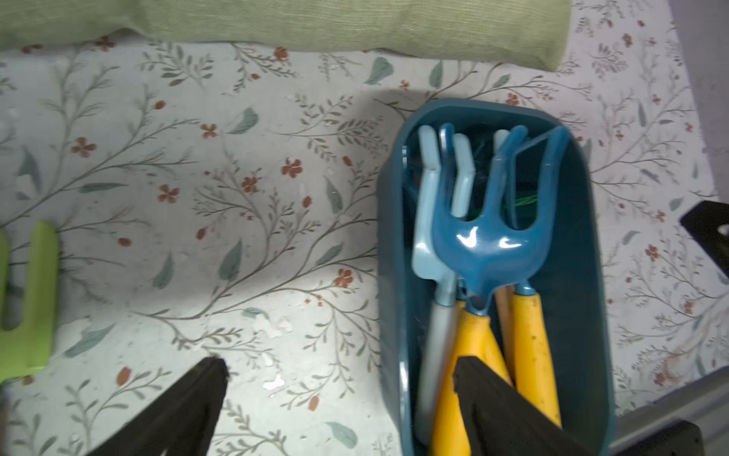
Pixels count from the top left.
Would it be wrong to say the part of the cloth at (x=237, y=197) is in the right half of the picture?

yes

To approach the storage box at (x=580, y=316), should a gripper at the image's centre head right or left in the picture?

right

